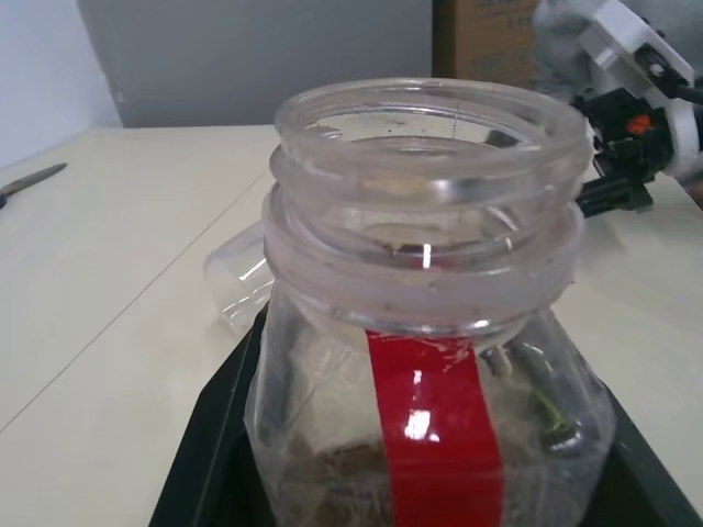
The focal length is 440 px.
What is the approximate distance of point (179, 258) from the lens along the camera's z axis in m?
0.34

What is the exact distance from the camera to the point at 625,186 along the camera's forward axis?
0.807ft

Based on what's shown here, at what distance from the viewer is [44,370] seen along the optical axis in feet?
0.81

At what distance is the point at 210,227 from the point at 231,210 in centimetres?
3.4

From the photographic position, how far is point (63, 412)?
22.1cm

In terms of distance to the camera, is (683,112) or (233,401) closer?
(233,401)

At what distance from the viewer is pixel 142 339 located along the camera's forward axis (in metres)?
0.26

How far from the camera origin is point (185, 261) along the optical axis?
33.5cm

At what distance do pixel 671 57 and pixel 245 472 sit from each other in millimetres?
269

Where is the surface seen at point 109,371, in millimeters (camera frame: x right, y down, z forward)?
(-136, 58, 243)

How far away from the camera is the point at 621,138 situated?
9.44 inches

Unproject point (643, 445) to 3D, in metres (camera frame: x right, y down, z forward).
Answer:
(0.044, 0.027, 0.065)

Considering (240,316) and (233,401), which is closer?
(233,401)

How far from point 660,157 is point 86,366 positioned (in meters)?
0.34

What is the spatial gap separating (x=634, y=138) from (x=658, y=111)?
0.02m

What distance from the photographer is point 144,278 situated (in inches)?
12.61

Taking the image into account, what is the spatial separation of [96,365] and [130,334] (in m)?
0.03

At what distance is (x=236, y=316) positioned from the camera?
230 millimetres

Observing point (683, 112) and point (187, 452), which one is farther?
point (683, 112)

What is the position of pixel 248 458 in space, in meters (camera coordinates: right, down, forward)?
(-0.015, 0.028, 0.063)

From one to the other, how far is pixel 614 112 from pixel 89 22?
30.17 inches
